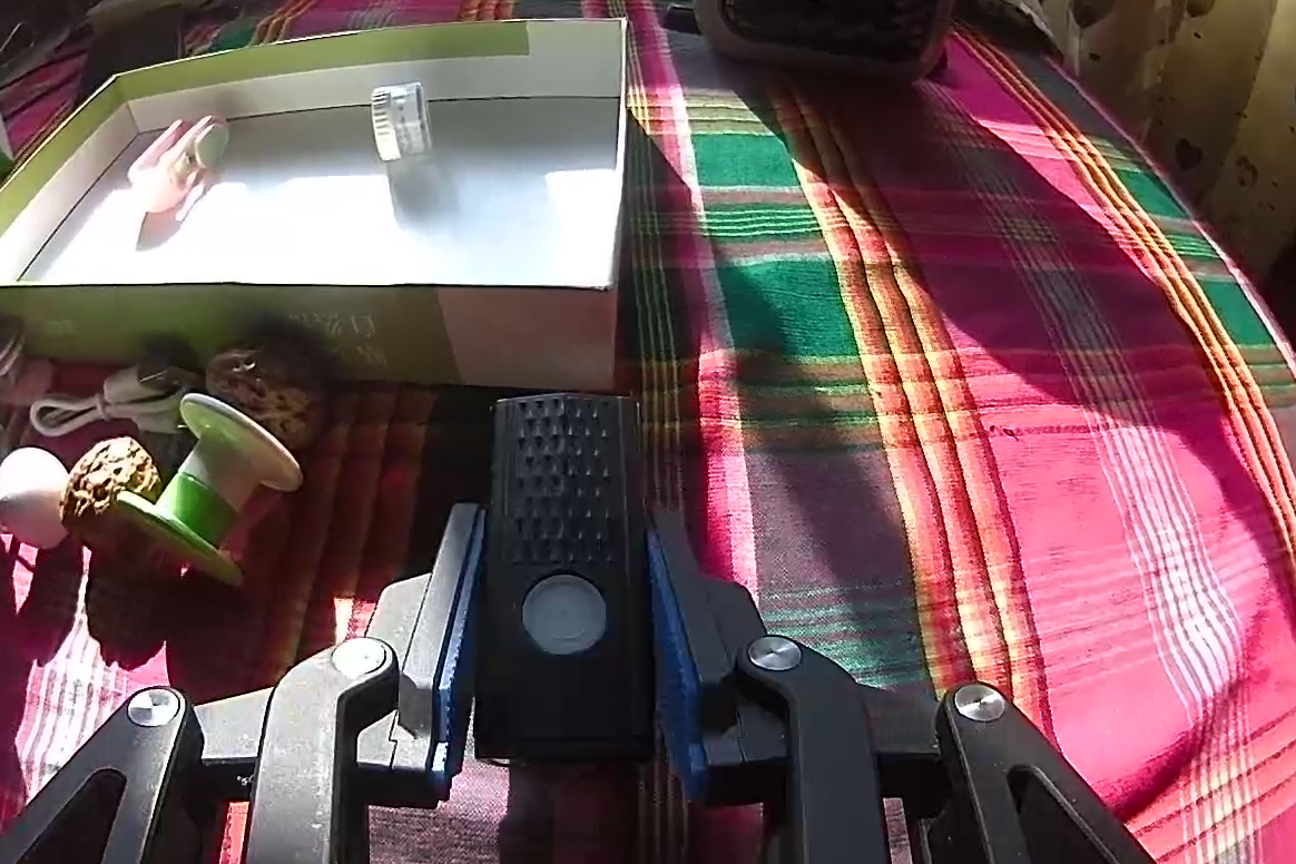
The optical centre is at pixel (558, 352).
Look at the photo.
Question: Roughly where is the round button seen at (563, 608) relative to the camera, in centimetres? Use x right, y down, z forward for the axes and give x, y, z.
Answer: [0.1, 4.0, 10.2]

